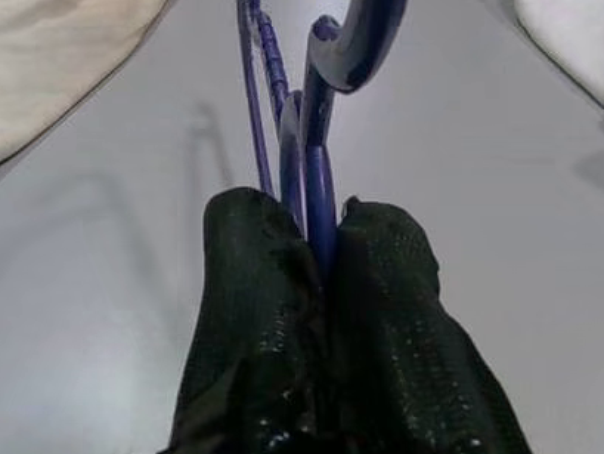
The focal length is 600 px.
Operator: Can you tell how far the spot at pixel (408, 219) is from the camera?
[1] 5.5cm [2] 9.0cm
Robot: [2] 9.0cm
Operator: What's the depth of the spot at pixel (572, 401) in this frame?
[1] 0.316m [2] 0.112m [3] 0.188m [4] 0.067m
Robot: [3] 0.188m
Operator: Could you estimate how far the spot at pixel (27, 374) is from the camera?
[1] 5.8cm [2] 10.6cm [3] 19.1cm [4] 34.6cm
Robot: [3] 19.1cm
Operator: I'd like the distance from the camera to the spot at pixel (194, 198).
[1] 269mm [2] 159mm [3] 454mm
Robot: [1] 269mm
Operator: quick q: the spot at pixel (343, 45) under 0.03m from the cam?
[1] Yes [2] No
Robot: [2] No
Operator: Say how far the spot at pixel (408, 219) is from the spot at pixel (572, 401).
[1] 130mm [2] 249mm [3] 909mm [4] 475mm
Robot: [1] 130mm
